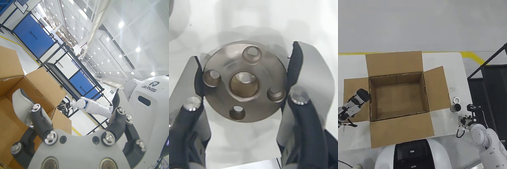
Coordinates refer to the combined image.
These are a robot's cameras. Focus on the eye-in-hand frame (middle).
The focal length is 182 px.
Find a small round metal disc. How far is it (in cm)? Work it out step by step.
Location: (241, 100)
Edges: (245, 40), (245, 122)
Size in the image = 122 - 40 = 82 px
Physical size ≈ 5.3 cm
Depth = focal length · physical size / size in the image = 182 · 5.3 / 82 = 11.8 cm
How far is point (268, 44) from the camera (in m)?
0.131
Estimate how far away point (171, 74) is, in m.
0.143
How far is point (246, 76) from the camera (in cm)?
11.3
